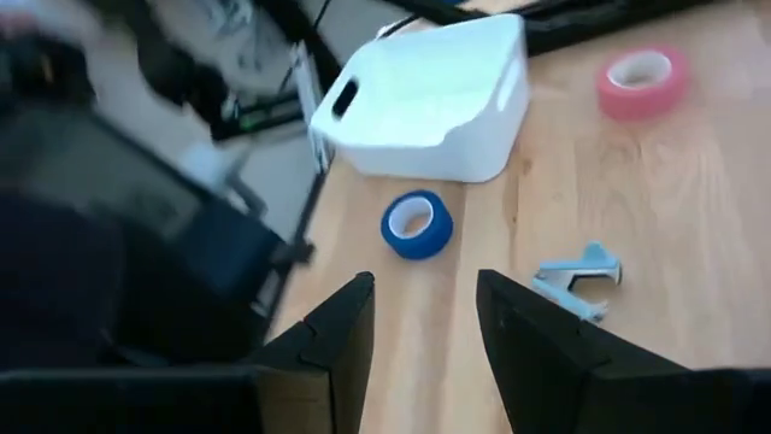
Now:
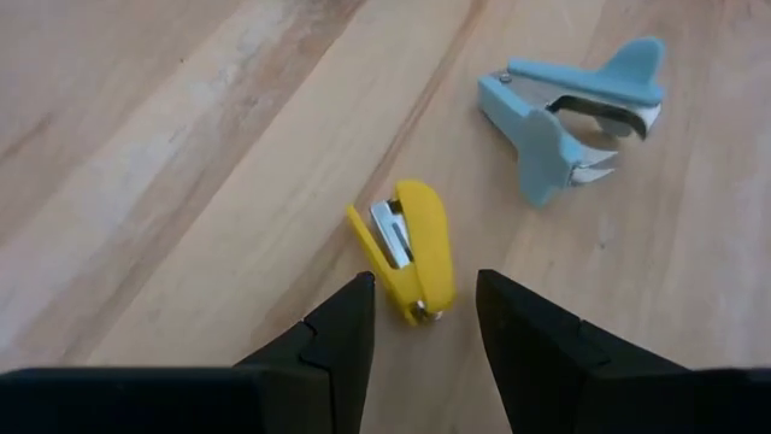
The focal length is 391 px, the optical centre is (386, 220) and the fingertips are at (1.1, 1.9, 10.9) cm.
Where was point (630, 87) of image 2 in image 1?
[601, 262]
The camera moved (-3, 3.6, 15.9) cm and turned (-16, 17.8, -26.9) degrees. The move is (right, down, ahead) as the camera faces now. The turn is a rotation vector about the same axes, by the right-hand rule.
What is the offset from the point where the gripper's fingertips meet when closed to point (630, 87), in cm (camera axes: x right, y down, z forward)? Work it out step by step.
Match in image 1: (601, 262)
Lens distortion: small
Without the rotation = (601, 262) rotated by (16, -17.8, 26.9) degrees = (451, 213)
Disparity in x = 451 - 630 = -179 px
Pixels from centre = 451 - 386 = 65 px
Depth = (focal length * move right - pixels from centre * move ahead) / disparity = (391 * (-3) - 65 * 15.9) / (-179) = (-1173 - 1033.5) / (-179) = -2206.5 / (-179) = 12.3 cm
Right of the camera = (x - centre x) * depth / focal length = (630 - 386) * 12.3 / 391 = 7.7 cm
Down from the camera = (y - centre y) * depth / focal length = (87 - 220) * 12.3 / 391 = -4.2 cm
Offset = (right, down, depth) - fingertips = (7.7, -4.2, 12.3) - (1.1, 1.9, 10.9) = (6.6, -6.1, 1.4) cm
Between the fingers? no
